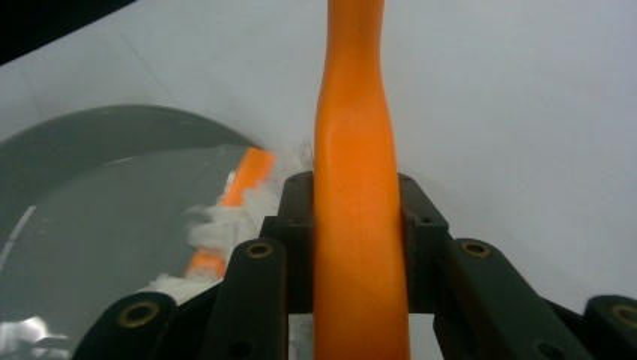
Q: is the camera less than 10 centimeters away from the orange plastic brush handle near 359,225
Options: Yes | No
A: Yes
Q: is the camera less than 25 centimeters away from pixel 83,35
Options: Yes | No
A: No
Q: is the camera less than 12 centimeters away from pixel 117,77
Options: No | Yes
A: No
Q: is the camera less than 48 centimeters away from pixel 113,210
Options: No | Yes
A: Yes
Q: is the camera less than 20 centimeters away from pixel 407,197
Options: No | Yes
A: Yes
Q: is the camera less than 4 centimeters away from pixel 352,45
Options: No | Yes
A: No
